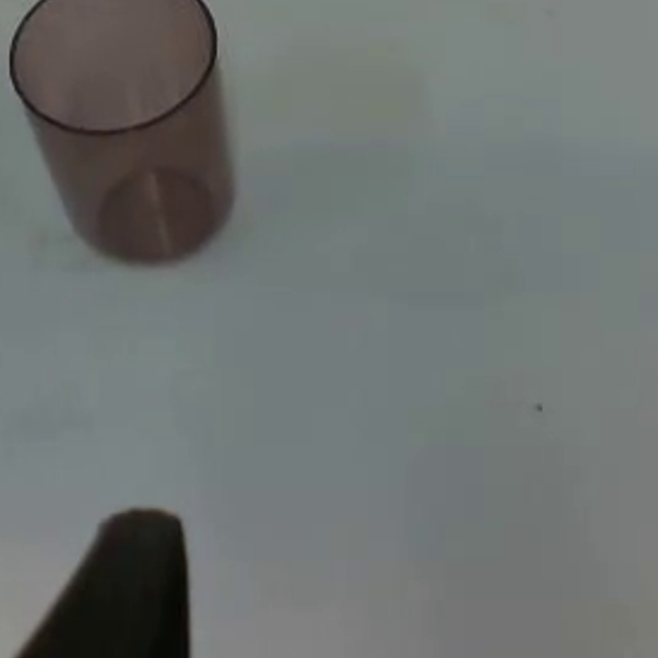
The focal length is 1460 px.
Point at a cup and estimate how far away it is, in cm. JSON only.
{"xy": [116, 78], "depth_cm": 53.9}
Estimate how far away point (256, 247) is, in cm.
55.6
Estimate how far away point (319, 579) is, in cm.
47.9
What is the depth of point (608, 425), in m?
0.500
